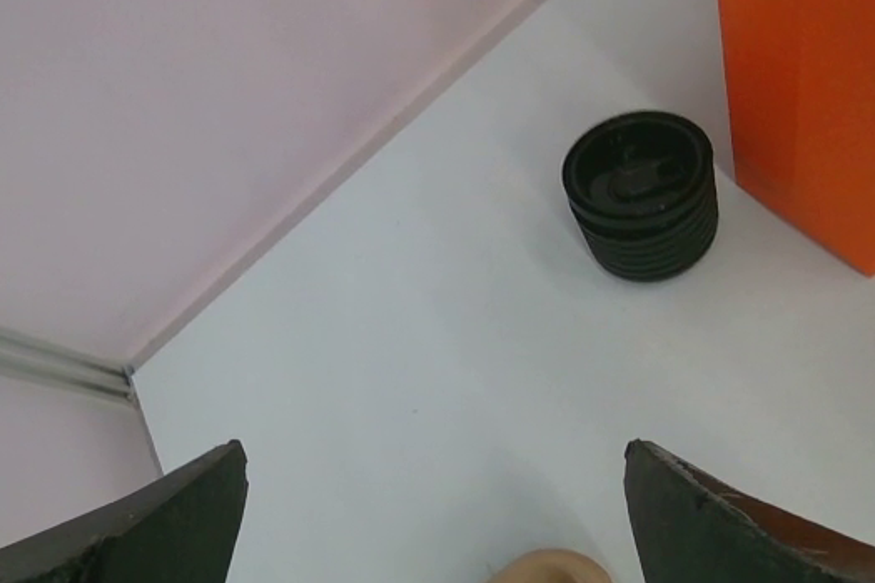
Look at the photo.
Would a person facing the camera need to reach to their right to get the orange paper bag @ <844, 59>? -> No.
To move the orange paper bag @ <844, 59> to the centre of the picture, should it be slid right or left? -> Left.
